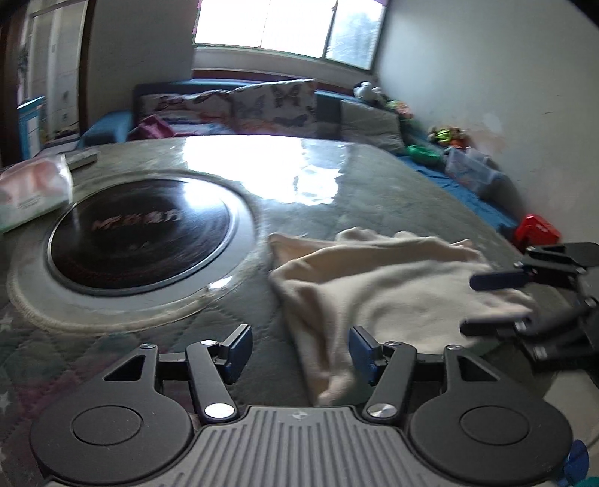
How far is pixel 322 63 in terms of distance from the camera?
7.602 feet

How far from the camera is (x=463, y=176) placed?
177.8 cm

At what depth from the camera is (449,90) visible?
6.231 feet

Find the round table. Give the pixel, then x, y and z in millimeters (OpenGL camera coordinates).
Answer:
(374, 180), at (140, 156, -500)

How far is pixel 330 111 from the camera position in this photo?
6.458 ft

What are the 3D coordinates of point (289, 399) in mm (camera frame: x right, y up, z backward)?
(-7, -86, -159)

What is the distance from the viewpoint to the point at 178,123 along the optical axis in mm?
1425

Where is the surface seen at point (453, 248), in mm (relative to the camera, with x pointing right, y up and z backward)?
(182, 17, -296)

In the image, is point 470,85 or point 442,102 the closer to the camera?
point 470,85

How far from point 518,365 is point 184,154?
575mm

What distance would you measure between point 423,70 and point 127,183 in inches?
113.15

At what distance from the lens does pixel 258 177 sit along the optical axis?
404 millimetres

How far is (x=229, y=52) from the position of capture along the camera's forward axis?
1.913 metres

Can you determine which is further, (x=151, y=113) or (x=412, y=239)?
(x=151, y=113)

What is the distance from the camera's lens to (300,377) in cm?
17.3

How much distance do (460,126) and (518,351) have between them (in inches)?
95.25

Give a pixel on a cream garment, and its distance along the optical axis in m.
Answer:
(374, 285), 0.224 m

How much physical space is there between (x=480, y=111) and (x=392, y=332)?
244.7 cm

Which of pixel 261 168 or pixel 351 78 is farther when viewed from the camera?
pixel 351 78
